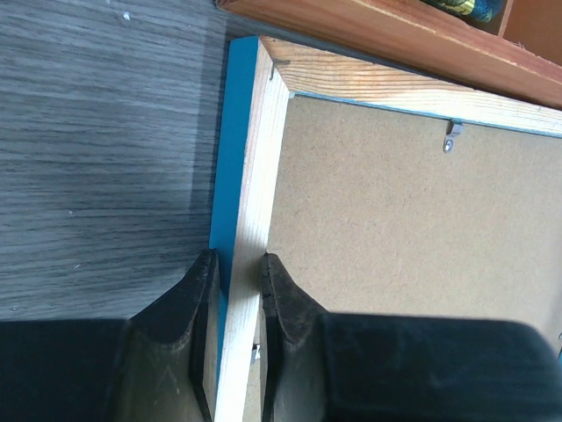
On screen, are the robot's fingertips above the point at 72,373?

Yes.

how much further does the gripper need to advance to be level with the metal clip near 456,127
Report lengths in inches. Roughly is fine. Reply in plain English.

Projected onto the approach axis, the distance from the fingertips to the metal clip near 456,127 comes to 3 in.

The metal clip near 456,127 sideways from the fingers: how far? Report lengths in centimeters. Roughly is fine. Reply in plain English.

The left-right offset of the metal clip near 456,127 with respect to the end effector is 11 cm right.

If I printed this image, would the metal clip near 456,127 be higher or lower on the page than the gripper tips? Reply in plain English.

The metal clip near 456,127 is higher in the image.

